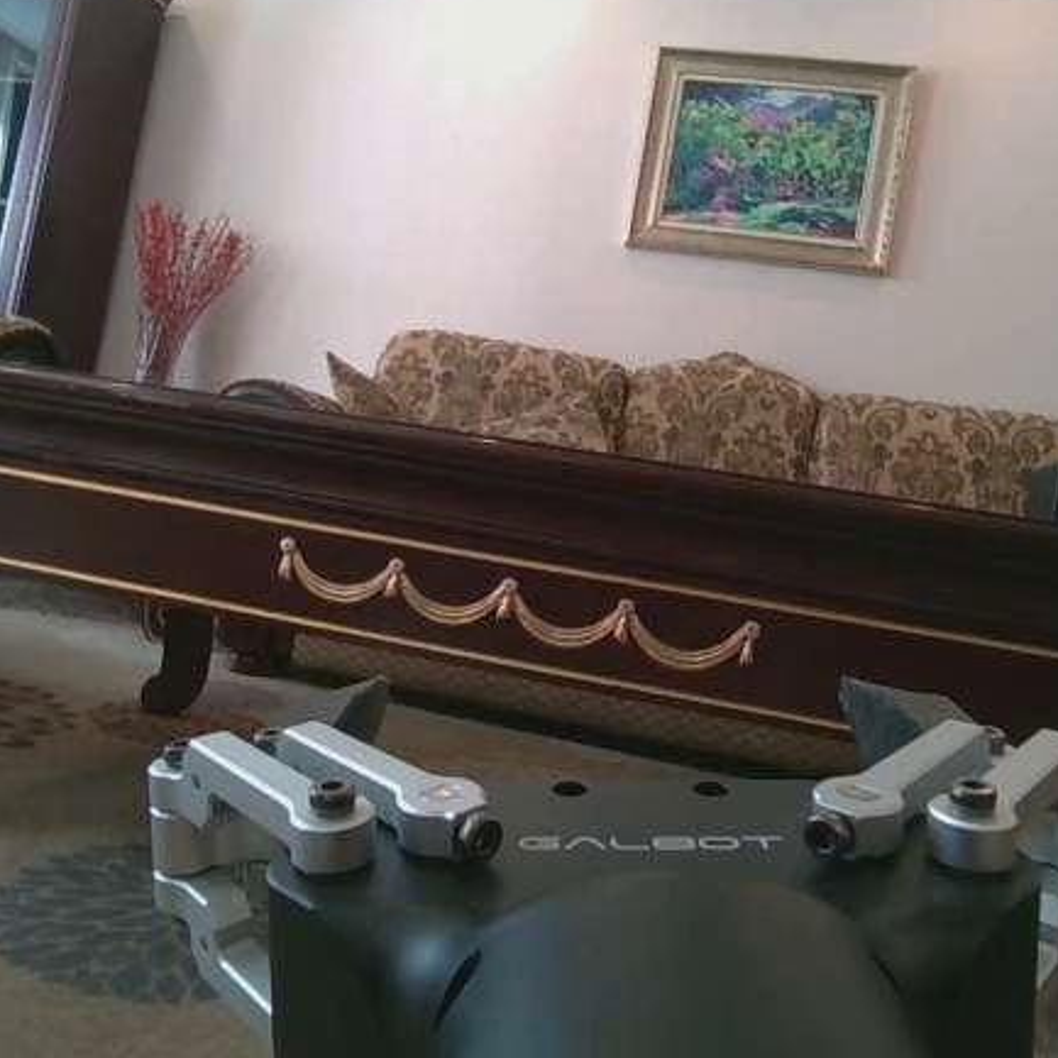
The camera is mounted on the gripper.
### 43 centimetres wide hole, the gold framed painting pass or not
Nope.

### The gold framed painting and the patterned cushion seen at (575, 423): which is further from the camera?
The gold framed painting.

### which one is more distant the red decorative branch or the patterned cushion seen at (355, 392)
The red decorative branch.

